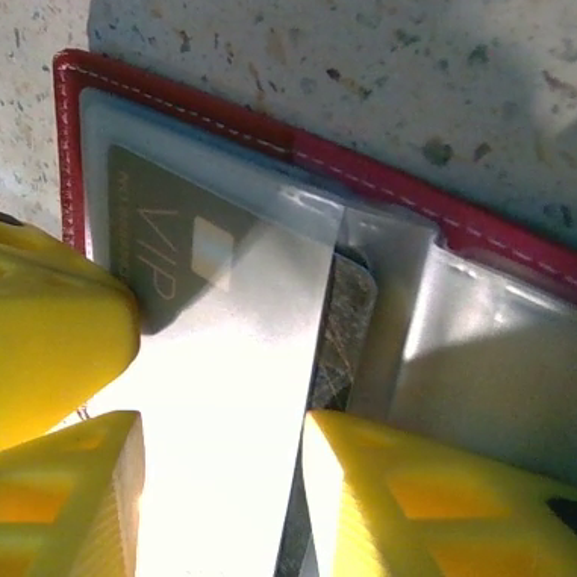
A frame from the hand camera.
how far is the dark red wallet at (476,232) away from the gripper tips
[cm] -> about 5.0 centimetres
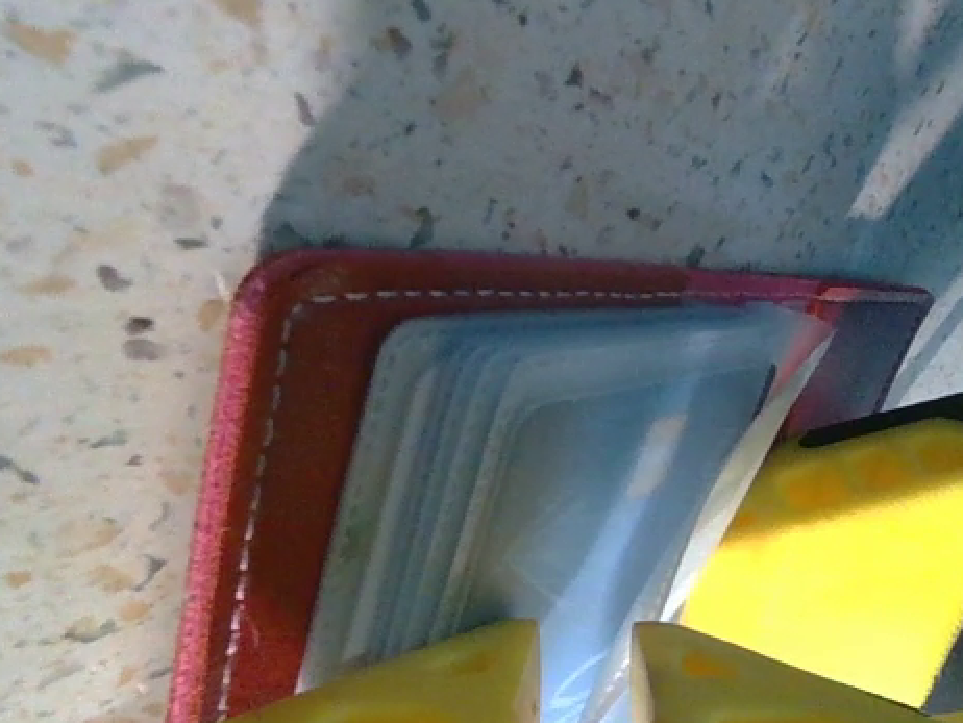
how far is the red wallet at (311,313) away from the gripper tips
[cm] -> about 5.3 centimetres
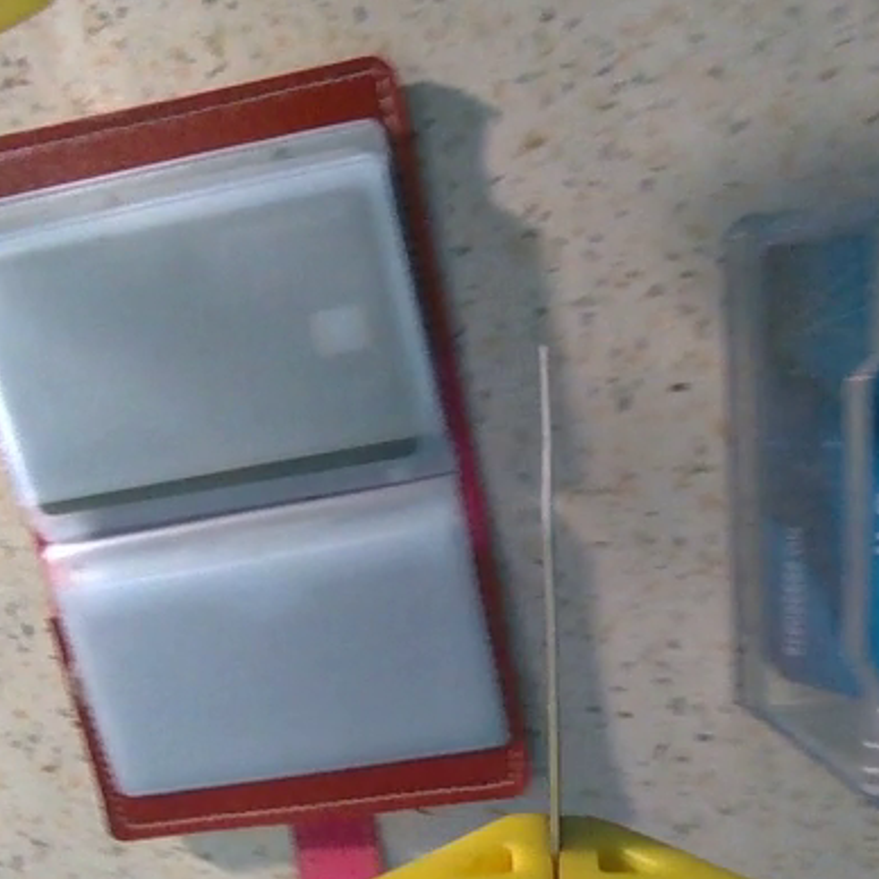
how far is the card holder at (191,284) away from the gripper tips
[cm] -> about 14.0 centimetres
